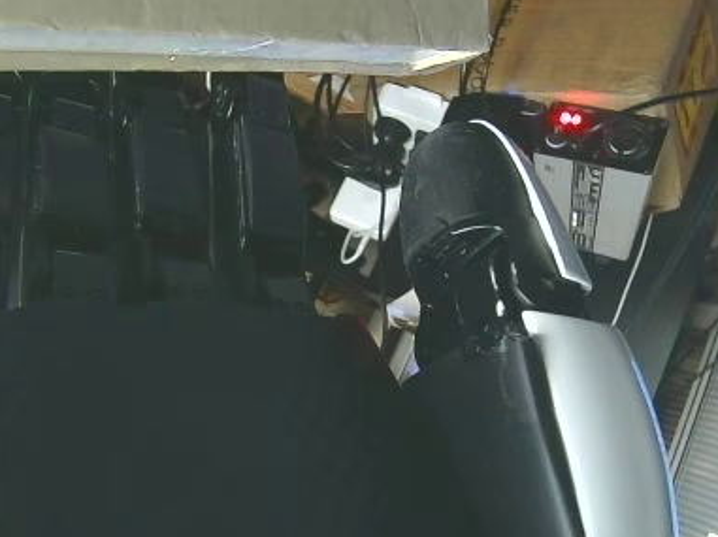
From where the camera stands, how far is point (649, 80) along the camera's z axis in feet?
1.675

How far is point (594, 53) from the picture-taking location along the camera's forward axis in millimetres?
535

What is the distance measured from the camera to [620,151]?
525 mm

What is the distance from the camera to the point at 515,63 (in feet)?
1.849

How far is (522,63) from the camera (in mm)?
561

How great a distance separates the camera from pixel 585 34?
543 millimetres

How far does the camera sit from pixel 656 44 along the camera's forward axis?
515 millimetres
